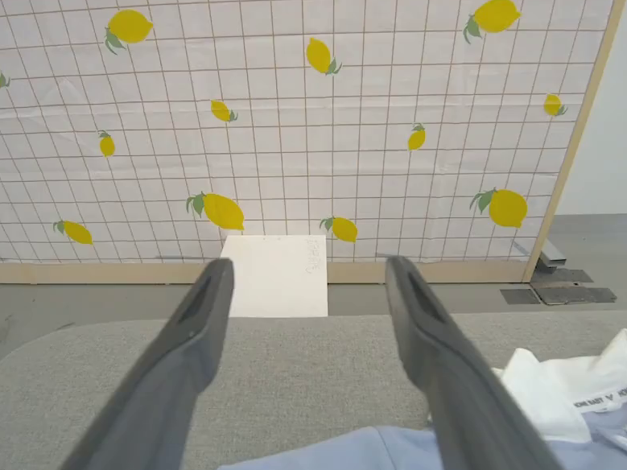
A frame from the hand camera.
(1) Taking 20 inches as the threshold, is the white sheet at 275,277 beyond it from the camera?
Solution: Yes.
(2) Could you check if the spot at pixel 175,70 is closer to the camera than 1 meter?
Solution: Yes.
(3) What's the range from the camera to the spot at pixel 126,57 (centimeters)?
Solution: 64.9 centimeters.
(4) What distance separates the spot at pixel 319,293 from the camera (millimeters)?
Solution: 701 millimeters.
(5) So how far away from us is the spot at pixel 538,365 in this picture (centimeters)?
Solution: 25.5 centimeters.
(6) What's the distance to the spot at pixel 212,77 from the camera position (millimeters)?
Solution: 672 millimeters.
